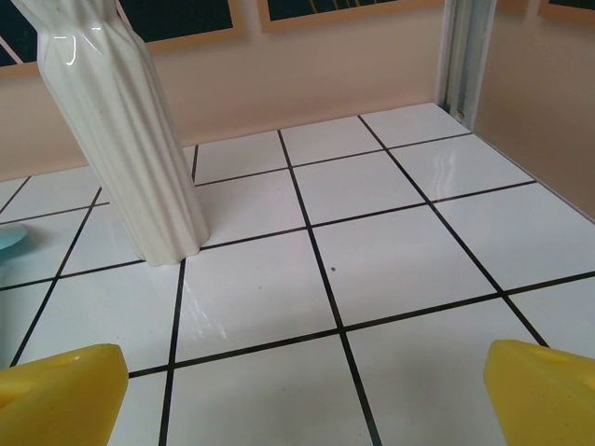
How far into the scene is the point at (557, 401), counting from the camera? It's about 6.9 centimeters away.
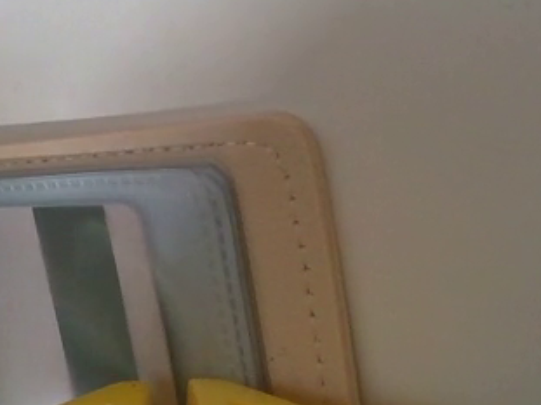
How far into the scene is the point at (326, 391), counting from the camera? It's about 8.8 centimeters away.
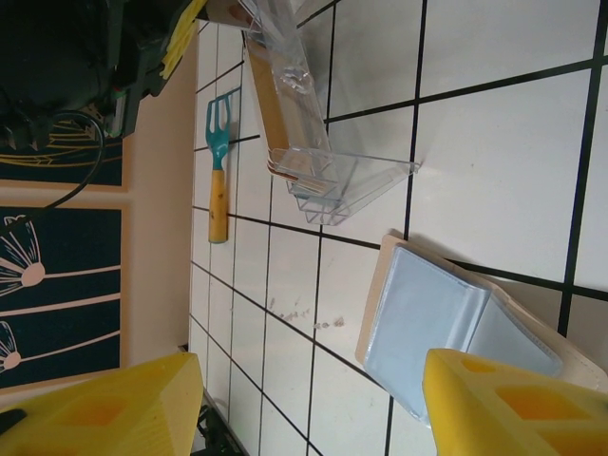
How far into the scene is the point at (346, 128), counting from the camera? It's about 30.6 centimeters away.
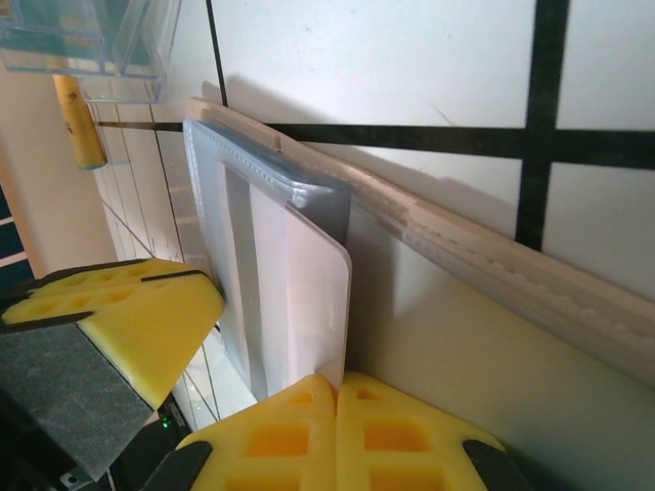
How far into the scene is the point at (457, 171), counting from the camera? It's about 6.1 centimeters away.
